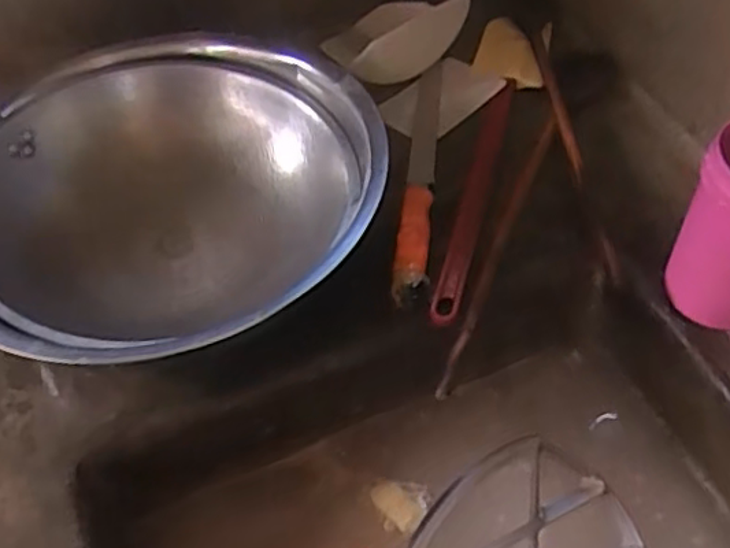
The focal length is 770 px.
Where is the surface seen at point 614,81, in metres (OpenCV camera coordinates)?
(0.238, -0.184, 0.731)

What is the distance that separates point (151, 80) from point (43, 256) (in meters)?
0.174

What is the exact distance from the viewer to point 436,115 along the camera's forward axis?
71.6 cm

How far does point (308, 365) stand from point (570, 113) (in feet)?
1.189

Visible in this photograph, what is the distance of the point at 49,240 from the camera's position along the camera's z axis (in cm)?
62.2

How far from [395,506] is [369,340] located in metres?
0.133

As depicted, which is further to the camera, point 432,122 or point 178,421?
point 432,122

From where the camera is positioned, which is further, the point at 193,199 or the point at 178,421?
the point at 193,199

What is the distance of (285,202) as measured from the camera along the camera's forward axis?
644 millimetres

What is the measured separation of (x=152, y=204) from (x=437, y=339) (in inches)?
10.72

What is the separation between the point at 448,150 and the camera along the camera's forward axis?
691mm

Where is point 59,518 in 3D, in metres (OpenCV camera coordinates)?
(-0.194, 0.156, 0.501)

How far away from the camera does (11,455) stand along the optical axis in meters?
0.527

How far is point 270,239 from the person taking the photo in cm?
62.8

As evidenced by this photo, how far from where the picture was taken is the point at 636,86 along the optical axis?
28.31 inches

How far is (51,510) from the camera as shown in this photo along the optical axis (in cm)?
50.5

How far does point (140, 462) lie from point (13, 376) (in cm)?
11.9

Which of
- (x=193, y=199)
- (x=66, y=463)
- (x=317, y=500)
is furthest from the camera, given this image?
(x=193, y=199)

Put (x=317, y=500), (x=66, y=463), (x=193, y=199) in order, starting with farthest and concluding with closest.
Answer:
(x=193, y=199) → (x=317, y=500) → (x=66, y=463)

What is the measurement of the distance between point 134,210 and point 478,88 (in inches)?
13.21

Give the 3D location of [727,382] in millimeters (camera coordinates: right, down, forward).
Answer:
(262, 79, 548)

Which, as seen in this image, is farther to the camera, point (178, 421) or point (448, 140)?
point (448, 140)

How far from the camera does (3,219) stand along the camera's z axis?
24.24 inches
